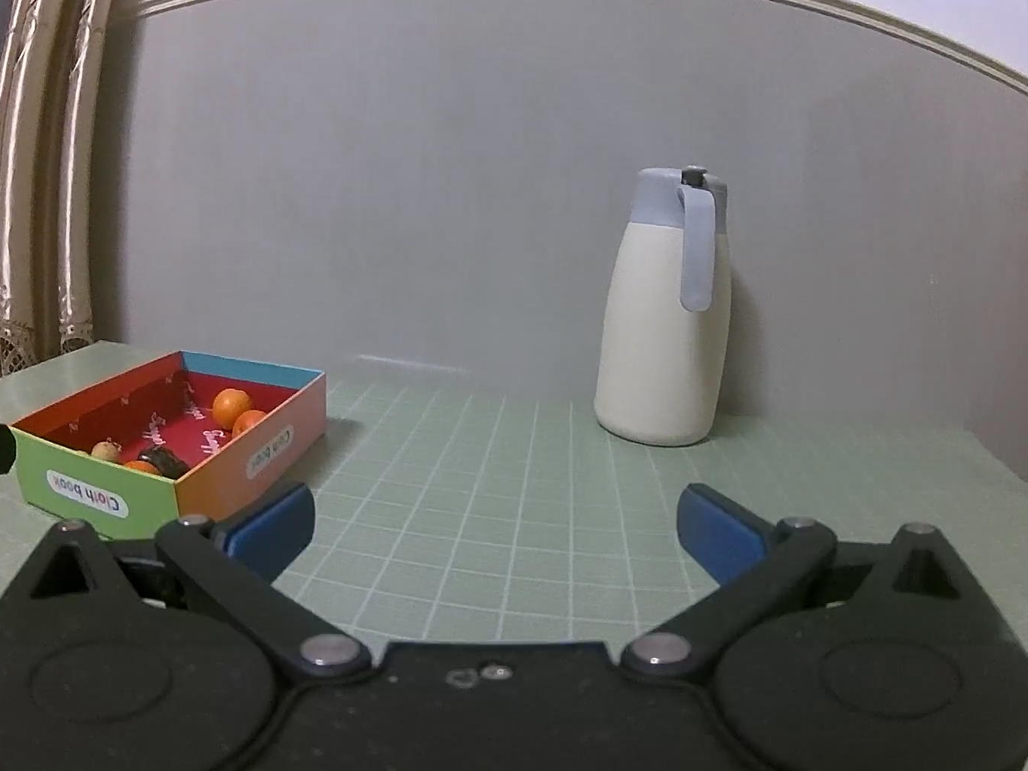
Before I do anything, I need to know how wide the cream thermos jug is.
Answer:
0.121 m
